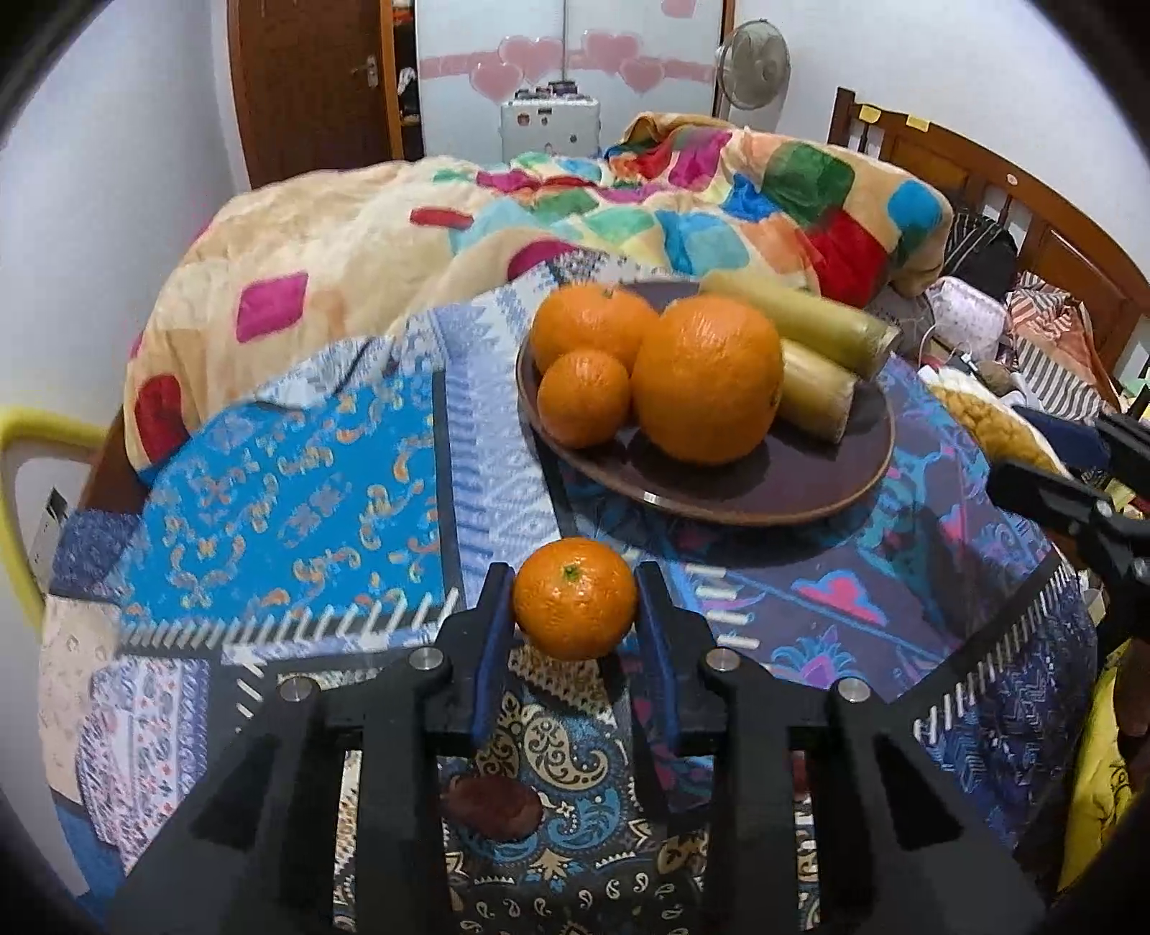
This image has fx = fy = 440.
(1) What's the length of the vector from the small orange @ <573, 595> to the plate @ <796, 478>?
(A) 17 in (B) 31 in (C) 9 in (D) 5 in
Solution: D
